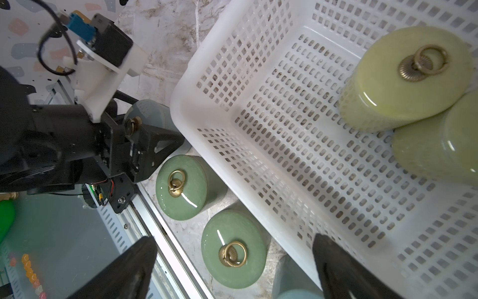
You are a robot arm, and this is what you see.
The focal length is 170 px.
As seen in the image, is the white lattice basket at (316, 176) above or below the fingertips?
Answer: above
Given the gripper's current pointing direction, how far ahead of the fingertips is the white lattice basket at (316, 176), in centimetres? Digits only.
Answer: 14.0
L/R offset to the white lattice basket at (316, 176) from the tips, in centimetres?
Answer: right 11.6
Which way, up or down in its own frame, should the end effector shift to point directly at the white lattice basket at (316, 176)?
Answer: down
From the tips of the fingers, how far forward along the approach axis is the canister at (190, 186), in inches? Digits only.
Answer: 4.1
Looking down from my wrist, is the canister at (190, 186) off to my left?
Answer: yes
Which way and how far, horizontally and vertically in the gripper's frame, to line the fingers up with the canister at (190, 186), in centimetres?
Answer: left 5.8, then down 4.3
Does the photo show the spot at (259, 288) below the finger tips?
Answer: yes
